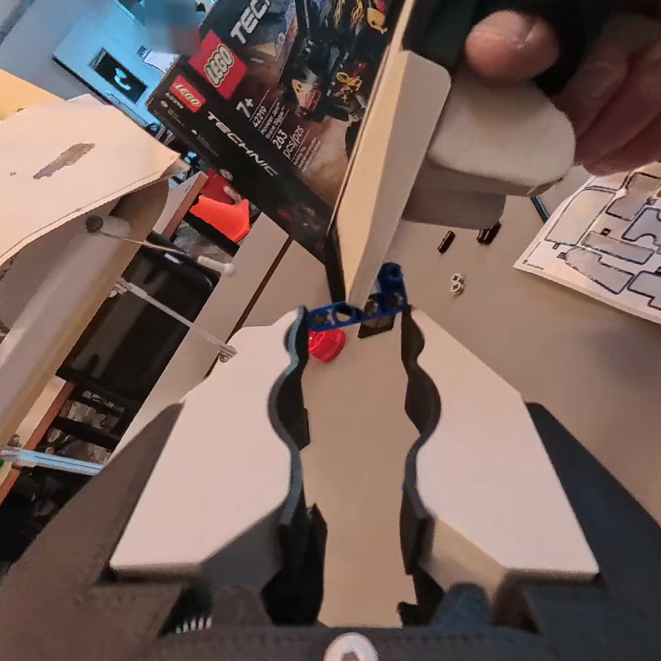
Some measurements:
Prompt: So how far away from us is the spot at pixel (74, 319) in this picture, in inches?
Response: around 12.0 inches

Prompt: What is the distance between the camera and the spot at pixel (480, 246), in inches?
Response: around 11.2 inches

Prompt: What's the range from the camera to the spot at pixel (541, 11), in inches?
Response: around 4.3 inches

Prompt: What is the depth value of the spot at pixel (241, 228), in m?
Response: around 3.470 meters

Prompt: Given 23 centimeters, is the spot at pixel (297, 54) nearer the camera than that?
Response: nope

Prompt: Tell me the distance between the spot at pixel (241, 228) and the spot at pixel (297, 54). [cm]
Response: around 325.5 centimeters

